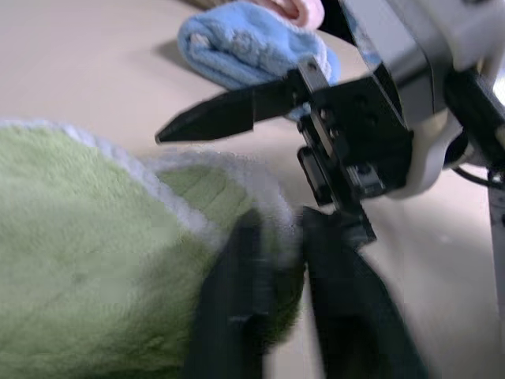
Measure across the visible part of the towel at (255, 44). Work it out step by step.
True span ≈ 14.8 cm
Edge pixels: (179, 48), (323, 41)
Span in the image = √((323 − 179)² + (48 − 41)²) = 144 px
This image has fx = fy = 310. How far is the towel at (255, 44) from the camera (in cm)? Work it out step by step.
Distance from the camera = focal length × true span / span in the image = 310 × 14.8 / 144 = 31.9 cm
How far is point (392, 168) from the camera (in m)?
0.14
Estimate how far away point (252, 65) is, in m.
0.30
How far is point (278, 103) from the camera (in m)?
0.17
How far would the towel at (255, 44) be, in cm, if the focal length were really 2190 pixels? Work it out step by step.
Distance from the camera = focal length × true span / span in the image = 2190 × 14.8 / 144 = 225.1 cm
